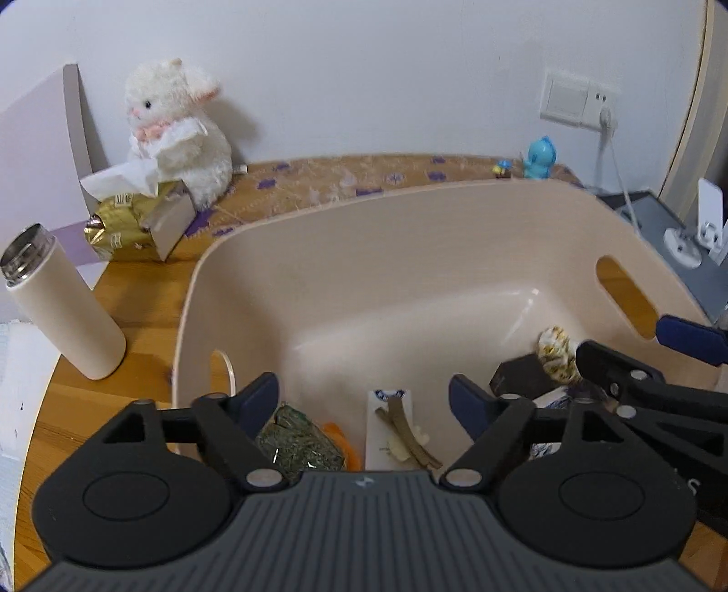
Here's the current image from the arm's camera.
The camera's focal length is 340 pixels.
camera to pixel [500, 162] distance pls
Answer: 45.6 cm.
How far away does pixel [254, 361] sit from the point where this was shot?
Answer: 22.5 cm.
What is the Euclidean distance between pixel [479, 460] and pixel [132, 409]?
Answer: 9.5 cm.
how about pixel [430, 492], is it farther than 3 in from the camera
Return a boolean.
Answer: False
